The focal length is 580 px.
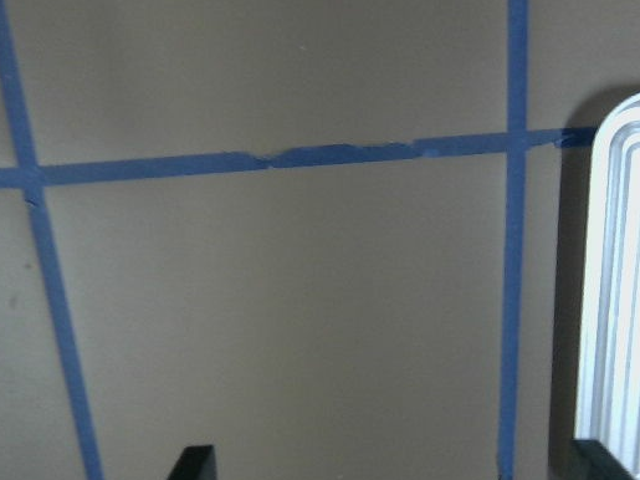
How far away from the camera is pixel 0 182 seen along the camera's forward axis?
0.290 m

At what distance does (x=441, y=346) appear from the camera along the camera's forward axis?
1.044ft

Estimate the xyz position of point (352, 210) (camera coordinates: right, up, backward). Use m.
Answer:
(0.017, 0.015, -0.296)

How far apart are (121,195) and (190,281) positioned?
5.5cm

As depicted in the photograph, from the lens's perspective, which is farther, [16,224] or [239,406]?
[239,406]

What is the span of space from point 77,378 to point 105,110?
14.7cm

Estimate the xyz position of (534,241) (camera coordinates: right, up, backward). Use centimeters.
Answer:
(11.4, -0.1, -30.1)

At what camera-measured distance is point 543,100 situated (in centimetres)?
28.1

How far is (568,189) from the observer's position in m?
0.293

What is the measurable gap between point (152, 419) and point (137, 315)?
0.211 ft

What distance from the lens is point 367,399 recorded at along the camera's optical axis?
0.328 meters

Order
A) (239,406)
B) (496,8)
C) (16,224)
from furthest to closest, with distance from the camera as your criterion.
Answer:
(239,406) → (16,224) → (496,8)

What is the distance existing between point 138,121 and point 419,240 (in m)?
0.151

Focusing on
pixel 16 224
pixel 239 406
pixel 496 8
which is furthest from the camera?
pixel 239 406

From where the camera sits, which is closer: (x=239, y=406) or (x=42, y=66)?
(x=42, y=66)

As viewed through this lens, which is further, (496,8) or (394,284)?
(394,284)

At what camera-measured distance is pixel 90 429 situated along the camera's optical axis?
332 millimetres

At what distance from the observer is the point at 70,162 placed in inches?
11.32

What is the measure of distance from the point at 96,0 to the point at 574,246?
0.264m

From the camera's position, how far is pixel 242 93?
0.279m

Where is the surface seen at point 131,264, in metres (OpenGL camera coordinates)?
(-0.097, -0.013, -0.303)

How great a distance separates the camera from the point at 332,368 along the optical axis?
1.056 feet

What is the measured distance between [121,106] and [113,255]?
76 mm
